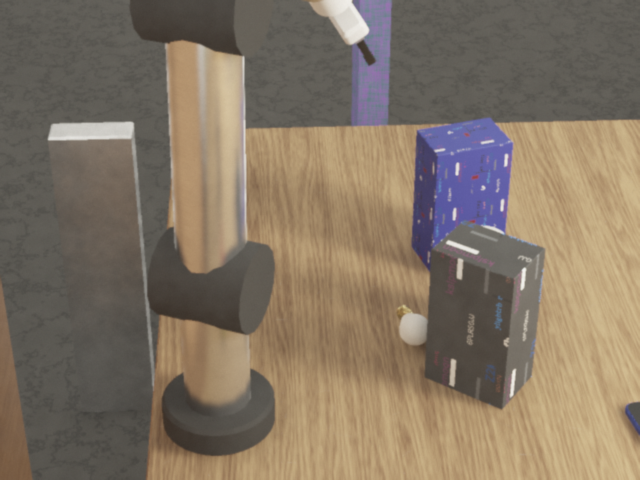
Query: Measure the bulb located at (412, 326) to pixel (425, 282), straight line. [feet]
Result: approx. 0.4 ft
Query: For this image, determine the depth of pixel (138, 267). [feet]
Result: approx. 8.7 ft
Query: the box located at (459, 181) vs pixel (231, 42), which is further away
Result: the box located at (459, 181)
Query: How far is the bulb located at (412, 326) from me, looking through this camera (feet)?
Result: approx. 5.1 ft
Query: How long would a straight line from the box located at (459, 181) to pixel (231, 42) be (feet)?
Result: approx. 1.7 ft
